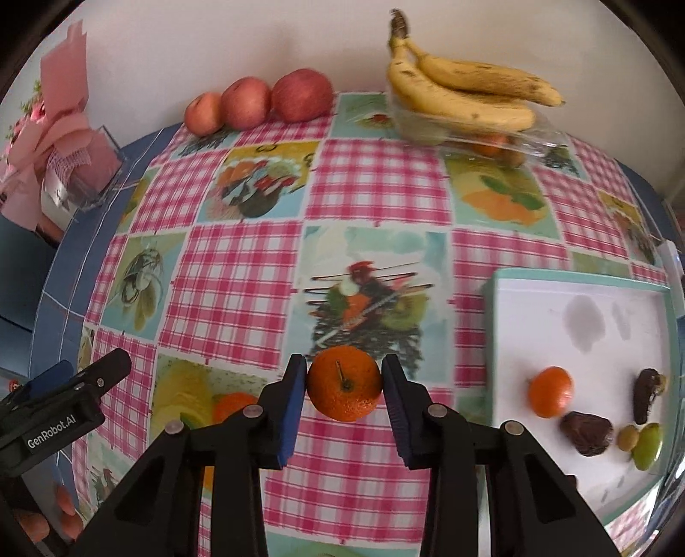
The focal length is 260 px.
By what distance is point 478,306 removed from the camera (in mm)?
179

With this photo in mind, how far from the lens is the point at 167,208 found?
25.3cm

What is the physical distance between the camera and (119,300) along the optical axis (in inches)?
8.71

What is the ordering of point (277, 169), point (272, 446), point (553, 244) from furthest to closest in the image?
point (277, 169)
point (553, 244)
point (272, 446)

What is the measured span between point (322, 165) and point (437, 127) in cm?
11.9

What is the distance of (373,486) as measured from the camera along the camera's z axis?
0.143 meters

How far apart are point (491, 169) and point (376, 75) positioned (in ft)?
0.715

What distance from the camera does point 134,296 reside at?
0.219 meters

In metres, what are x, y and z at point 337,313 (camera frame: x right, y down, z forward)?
(-0.003, 0.014, 0.190)

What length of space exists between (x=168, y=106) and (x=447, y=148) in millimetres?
492

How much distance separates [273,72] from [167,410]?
17.64 inches

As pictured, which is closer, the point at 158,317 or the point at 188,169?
the point at 158,317

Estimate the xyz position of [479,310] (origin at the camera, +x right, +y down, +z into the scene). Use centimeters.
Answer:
(10.4, 1.2, 17.8)

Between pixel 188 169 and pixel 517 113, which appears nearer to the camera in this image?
pixel 517 113

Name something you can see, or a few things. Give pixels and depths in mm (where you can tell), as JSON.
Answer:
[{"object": "clear dish", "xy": [527, 144]}, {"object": "white tray", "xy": [557, 309], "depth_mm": 163}, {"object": "orange tangerine", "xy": [345, 388], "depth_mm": 107}]

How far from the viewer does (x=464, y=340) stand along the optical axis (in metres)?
0.172

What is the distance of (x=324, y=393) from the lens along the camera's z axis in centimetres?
10.7

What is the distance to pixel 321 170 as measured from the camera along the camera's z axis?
0.239 m
